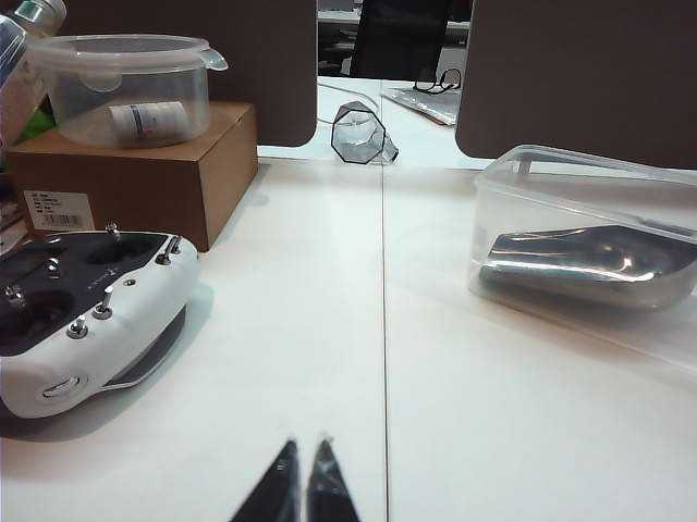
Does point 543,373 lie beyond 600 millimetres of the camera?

no

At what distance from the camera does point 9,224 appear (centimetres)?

The depth is 48.5 centimetres.

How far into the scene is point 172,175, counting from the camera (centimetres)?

Depth: 44.7 centimetres.

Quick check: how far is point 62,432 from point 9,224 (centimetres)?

Looks like 29.3 centimetres.

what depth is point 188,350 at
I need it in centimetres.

That's 35.6 centimetres.

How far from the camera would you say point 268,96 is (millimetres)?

Around 675 millimetres.

